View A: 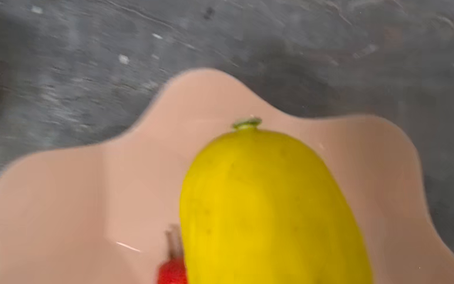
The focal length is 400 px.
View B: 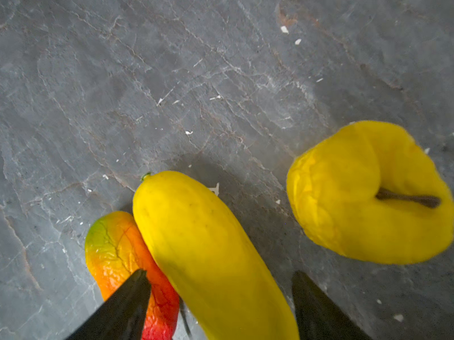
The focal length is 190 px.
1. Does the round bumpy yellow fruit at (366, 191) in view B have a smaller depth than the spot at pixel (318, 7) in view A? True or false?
true
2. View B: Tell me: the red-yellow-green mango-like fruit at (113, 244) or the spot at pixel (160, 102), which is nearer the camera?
the red-yellow-green mango-like fruit at (113, 244)
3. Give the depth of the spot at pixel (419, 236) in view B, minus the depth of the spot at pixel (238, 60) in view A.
-0.193 m
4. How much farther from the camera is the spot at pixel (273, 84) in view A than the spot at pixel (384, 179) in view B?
0.182 m
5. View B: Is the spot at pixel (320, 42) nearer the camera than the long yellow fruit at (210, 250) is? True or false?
false
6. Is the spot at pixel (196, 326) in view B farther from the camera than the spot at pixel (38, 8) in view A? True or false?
false
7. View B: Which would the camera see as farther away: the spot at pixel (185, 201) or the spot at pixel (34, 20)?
the spot at pixel (34, 20)
